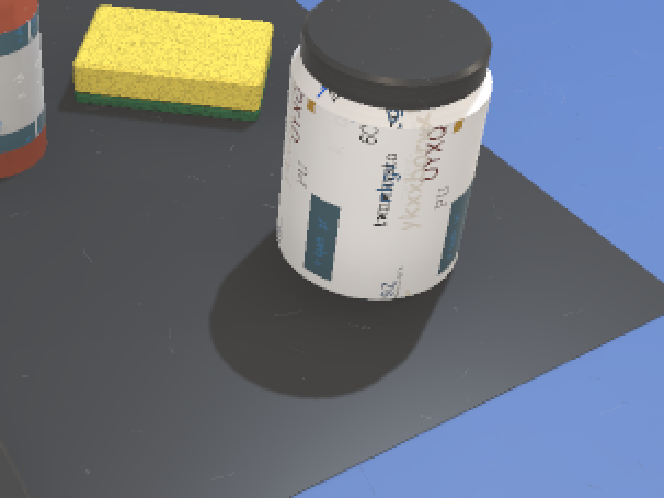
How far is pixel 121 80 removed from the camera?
659mm

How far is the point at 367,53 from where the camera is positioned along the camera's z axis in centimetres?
50.7

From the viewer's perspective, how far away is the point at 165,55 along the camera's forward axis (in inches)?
26.28

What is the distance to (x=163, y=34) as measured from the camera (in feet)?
2.246

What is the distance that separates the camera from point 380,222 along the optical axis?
53.5 centimetres

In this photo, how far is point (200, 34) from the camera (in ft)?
2.257

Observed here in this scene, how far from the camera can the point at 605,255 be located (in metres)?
0.613
